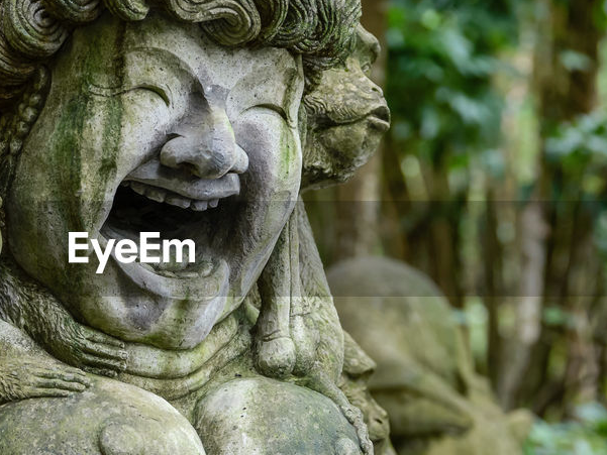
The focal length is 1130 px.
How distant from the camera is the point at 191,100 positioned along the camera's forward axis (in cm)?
175

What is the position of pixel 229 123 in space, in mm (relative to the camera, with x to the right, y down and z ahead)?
(-115, -161, 1755)

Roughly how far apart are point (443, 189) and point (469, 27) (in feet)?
7.15

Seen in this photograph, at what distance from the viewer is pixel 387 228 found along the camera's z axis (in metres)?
7.39

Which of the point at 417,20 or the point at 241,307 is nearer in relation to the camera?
the point at 241,307

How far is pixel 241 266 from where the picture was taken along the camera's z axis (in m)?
1.87

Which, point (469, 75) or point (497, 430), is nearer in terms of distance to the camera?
point (497, 430)

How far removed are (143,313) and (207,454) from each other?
0.80 feet

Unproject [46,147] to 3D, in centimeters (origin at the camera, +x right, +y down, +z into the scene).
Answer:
(-40, -12, 173)

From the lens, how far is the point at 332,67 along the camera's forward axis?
6.56ft

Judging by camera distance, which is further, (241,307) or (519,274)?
(519,274)

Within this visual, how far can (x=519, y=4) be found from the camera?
5.66 metres

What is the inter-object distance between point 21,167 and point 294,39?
479mm

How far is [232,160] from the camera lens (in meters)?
1.72

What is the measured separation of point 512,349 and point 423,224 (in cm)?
105

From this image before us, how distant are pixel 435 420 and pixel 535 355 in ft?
10.5

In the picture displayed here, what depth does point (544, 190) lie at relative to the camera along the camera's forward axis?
698cm

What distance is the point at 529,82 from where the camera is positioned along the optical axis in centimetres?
816

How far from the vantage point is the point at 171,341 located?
1.82 meters

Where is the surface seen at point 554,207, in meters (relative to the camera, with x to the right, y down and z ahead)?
(1.58, -0.13, 7.27)

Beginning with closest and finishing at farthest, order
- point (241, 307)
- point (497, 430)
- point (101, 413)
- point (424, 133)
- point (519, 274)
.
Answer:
point (101, 413) < point (241, 307) < point (497, 430) < point (424, 133) < point (519, 274)

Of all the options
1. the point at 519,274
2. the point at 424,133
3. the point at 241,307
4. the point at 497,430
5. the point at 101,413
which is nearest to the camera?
the point at 101,413

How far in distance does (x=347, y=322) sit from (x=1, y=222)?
9.35 ft
